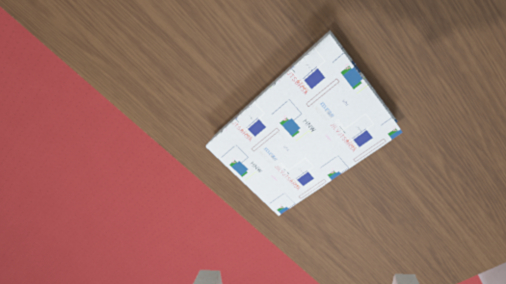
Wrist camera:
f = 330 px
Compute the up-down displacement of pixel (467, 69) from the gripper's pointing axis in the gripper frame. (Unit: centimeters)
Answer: up: 3.9 centimetres
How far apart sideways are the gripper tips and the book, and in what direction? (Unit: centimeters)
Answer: left: 0.3 centimetres
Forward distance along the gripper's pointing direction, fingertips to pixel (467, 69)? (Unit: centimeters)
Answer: approx. 24.9 centimetres
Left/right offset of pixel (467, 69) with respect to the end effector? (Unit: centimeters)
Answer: right: 15.9 centimetres
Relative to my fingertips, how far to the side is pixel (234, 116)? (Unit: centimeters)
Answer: left: 8.6 centimetres
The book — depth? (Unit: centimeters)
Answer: approx. 34.2 centimetres
